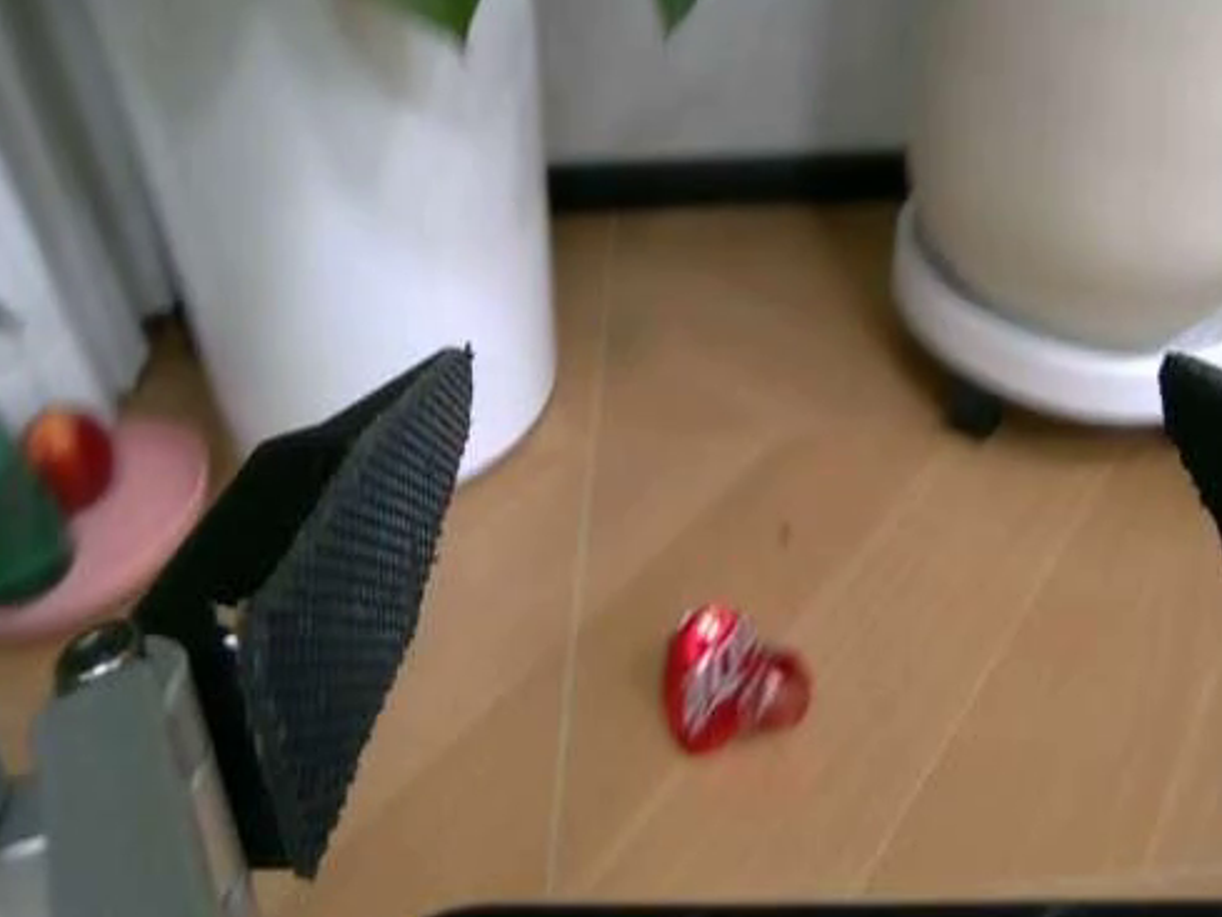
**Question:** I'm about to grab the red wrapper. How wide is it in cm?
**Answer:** approximately 10.2 centimetres

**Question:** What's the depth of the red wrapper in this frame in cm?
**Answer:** approximately 59.8 centimetres

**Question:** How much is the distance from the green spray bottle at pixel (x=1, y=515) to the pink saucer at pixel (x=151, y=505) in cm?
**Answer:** approximately 11.0 centimetres

